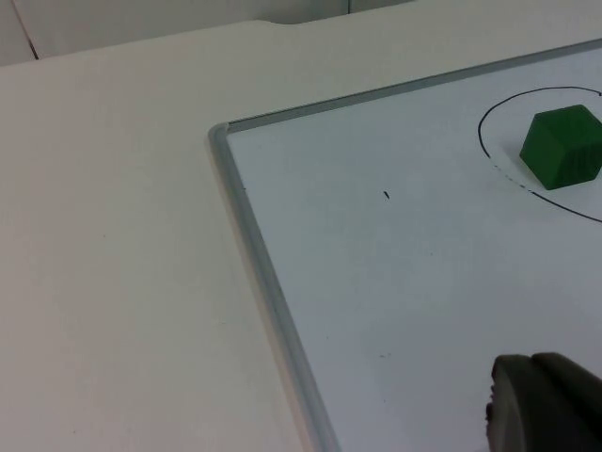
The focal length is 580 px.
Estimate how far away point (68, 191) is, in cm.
53.8
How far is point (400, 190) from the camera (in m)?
0.525
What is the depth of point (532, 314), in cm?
43.6
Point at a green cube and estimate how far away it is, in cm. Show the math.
Location: (562, 148)
Endpoints: (554, 109), (570, 185)
Span in the image = sqrt((570 - 554)^2 + (185 - 109)^2) = 78 px
Actual span ≈ 6.9 cm
Depth = focal length * actual span / span in the image = 580 * 6.9 / 78 = 51.3 cm
